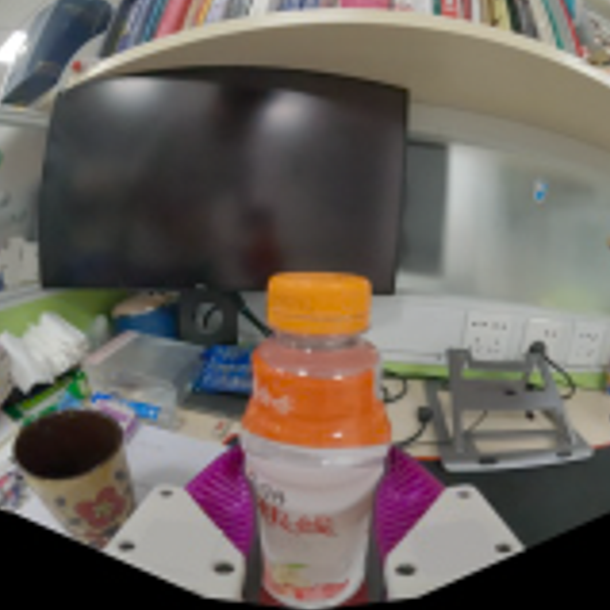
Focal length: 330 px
- d(the dark monitor at [220, 178], the white plastic bottle at [316, 454]): 41.0 cm
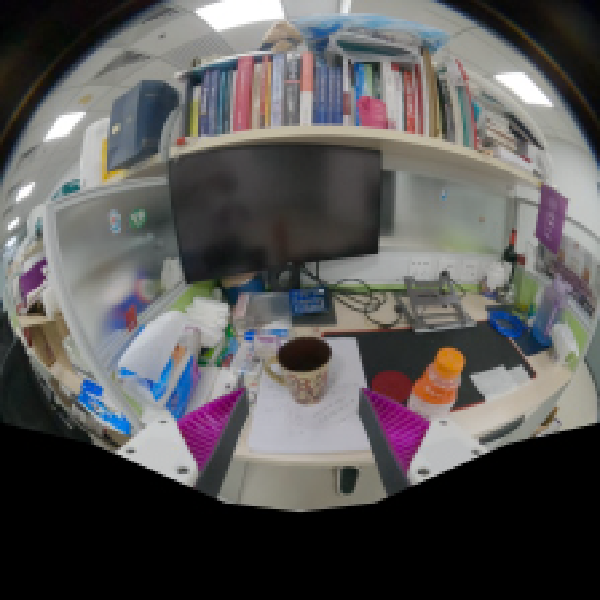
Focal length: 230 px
- d(the orange bottle at [437, 381], the brown patterned mug at [304, 365]): 26.9 cm
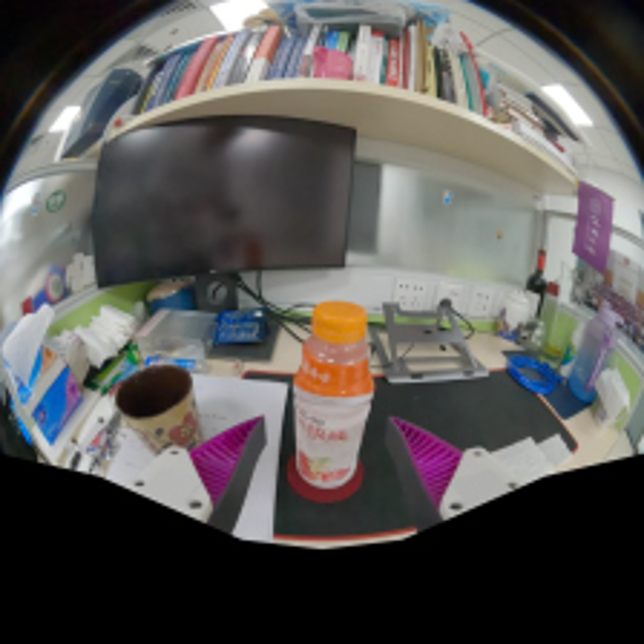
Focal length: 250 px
- d(pixel [254, 231], the desk at [490, 409]): 54.4 cm
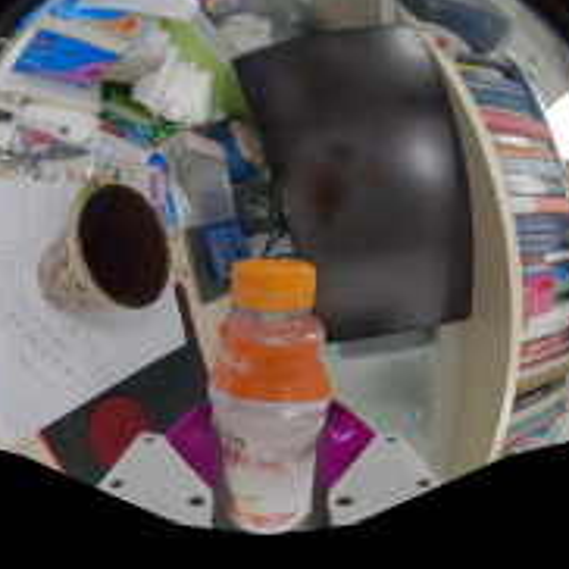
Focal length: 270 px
- d(the dark monitor at [354, 173], pixel [345, 339]): 31.9 cm
